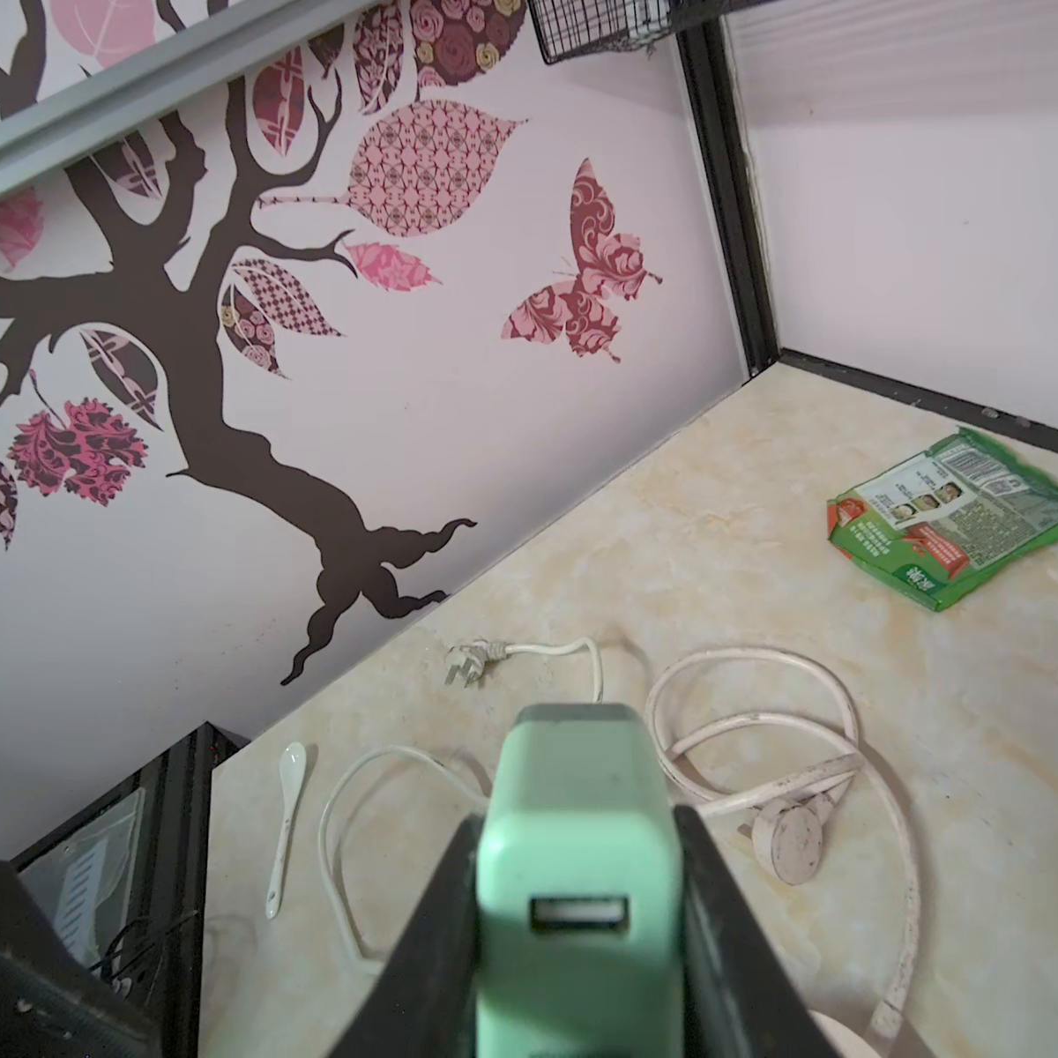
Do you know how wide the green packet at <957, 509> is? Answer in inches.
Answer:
Something like 5.5 in.
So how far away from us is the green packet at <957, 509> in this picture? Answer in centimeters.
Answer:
43.2 cm, roughly.
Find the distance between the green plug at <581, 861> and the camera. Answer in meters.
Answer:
Its depth is about 0.072 m.
